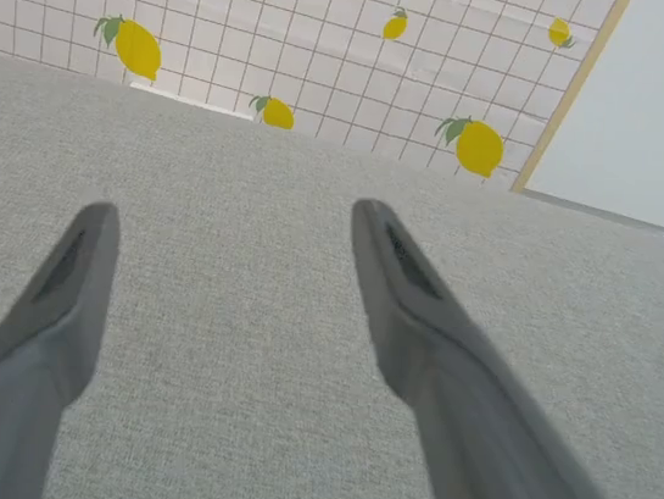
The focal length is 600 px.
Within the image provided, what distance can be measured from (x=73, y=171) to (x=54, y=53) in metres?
0.726

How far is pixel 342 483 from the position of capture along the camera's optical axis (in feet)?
0.787

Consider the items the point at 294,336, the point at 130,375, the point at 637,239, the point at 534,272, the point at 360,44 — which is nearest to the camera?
the point at 130,375

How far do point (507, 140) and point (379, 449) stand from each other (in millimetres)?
870

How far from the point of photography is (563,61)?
965 mm

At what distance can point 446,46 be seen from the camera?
3.098 feet

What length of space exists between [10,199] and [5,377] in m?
0.266

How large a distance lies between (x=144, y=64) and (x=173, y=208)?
709 millimetres

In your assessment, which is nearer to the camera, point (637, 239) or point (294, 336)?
point (294, 336)

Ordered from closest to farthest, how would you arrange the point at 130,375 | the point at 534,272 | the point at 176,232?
the point at 130,375 → the point at 176,232 → the point at 534,272

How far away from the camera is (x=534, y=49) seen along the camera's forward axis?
0.951m

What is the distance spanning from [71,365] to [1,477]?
2.0 cm

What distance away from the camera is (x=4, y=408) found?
6.7cm

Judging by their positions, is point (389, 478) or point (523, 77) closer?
point (389, 478)

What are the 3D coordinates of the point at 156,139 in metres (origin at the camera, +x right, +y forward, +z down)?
(-0.121, 0.397, -0.076)

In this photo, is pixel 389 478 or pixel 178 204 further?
pixel 178 204

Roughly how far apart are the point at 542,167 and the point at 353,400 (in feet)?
3.633

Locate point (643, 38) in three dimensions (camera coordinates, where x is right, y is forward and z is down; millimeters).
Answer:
(550, 1133, -379)

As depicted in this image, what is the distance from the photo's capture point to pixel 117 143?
374 millimetres

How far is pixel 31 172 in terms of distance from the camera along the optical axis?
0.318 metres

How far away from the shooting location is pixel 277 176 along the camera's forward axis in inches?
15.87

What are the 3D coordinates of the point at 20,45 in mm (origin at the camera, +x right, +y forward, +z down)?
(-528, 910, -347)

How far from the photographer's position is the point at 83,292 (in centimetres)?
8.3
